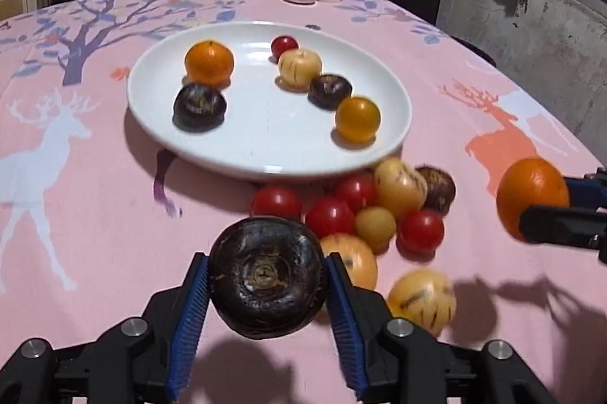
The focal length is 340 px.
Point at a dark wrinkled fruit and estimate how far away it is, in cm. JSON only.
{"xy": [266, 262], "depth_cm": 10.8}
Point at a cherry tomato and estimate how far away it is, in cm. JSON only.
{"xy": [331, 214], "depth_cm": 20.4}
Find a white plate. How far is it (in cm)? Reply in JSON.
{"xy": [272, 134], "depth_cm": 28.3}
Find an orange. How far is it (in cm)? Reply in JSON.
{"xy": [530, 181], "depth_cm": 12.8}
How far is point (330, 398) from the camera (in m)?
0.146
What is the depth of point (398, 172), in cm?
21.8
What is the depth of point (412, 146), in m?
0.301
